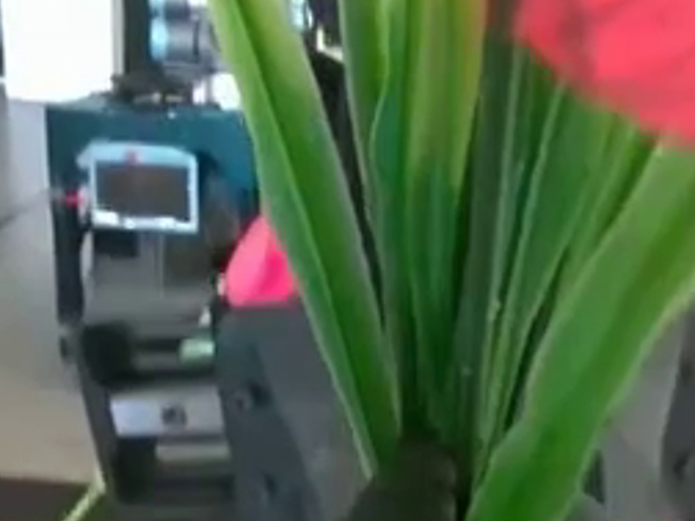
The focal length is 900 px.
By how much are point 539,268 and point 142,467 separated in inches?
6.14

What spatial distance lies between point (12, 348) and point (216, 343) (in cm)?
286.5

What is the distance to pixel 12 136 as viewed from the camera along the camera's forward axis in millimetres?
5116

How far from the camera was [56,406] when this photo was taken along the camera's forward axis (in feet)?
8.19

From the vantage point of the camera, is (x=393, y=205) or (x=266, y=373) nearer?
(x=393, y=205)

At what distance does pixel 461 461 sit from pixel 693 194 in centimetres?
3.9

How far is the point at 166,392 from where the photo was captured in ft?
0.70

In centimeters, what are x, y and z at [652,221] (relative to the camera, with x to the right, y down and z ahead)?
(2.5, -0.3, 7.3)

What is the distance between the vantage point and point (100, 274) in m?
2.62

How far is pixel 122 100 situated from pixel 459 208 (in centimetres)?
249.9

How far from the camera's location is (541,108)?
0.08 meters

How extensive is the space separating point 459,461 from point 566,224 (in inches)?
1.11

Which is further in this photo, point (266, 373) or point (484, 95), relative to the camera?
point (266, 373)

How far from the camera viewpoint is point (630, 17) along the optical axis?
2.70 inches

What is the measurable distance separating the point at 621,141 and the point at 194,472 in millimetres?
164

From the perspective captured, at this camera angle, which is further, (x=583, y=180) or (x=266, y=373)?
(x=266, y=373)

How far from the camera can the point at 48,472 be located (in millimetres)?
2181

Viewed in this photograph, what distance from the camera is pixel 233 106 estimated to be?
7.851 feet

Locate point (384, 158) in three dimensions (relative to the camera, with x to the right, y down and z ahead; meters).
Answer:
(0.004, -0.011, 0.096)

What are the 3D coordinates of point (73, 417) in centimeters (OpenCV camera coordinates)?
(-75.2, 43.4, 245.8)

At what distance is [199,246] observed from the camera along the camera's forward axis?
8.823ft
